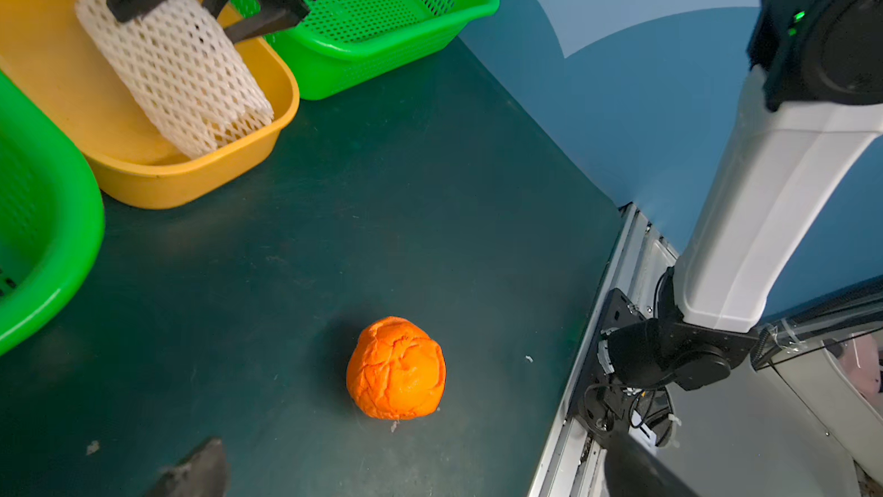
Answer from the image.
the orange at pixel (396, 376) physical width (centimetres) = 6.7
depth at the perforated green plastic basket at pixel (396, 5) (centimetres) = 53.1
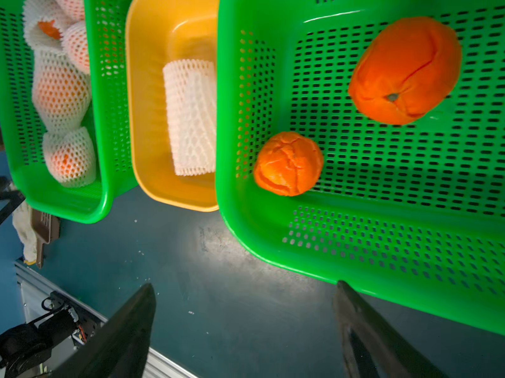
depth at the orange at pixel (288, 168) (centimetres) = 20.4
